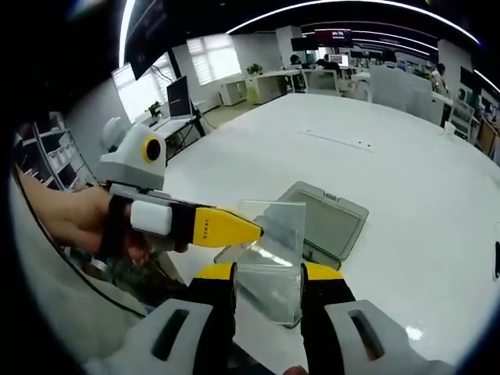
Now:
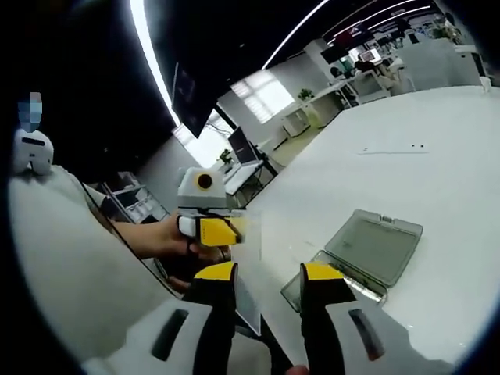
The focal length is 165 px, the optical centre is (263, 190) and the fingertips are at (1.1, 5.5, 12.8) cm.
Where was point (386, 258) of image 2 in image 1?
[331, 233]
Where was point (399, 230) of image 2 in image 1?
[342, 210]
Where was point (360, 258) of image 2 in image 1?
[305, 229]
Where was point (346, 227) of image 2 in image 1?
[286, 196]
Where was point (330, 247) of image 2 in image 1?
[270, 213]
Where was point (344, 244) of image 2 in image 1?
[285, 213]
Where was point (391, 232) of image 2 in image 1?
[333, 209]
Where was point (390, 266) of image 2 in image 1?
[336, 241]
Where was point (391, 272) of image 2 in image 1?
[339, 247]
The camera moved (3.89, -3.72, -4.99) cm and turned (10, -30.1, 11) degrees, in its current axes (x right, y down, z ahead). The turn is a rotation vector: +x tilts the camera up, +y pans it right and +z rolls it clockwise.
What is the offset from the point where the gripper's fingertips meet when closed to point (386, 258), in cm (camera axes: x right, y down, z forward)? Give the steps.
Same point in image 1: (331, 233)
Lens distortion: too large to triangulate
Depth by eye ≈ 20.1 cm
Right of the camera ≈ 20.5 cm
Down from the camera ≈ 11.3 cm
Offset = (right, down, depth) - fingertips = (20.5, 11.3, 20.1) - (1.1, 5.5, 12.8) = (19.4, 5.8, 7.3) cm
Between the fingers? no
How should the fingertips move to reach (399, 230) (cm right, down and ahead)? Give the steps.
Same point in image 1: (342, 210)
Lens distortion: too large to triangulate
Depth by eye ≈ 21.3 cm
Right of the camera ≈ 24.3 cm
Down from the camera ≈ 7.2 cm
Offset = (right, down, depth) - fingertips = (24.3, 7.2, 21.3) - (1.1, 5.5, 12.8) = (23.2, 1.7, 8.5) cm
Between the fingers? no
